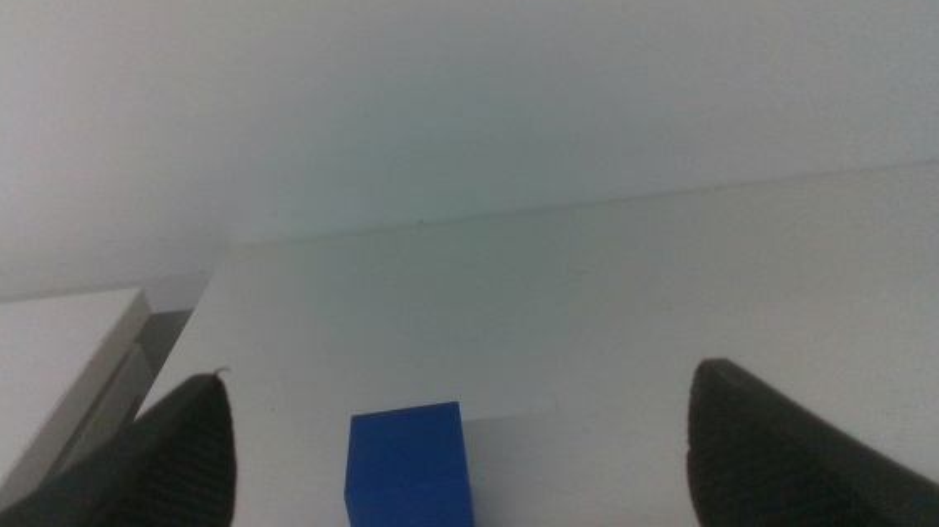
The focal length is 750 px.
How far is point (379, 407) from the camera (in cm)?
43.3
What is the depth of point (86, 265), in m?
0.67
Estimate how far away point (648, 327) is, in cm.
46.7
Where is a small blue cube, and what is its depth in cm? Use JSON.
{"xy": [405, 476], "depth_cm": 30.6}
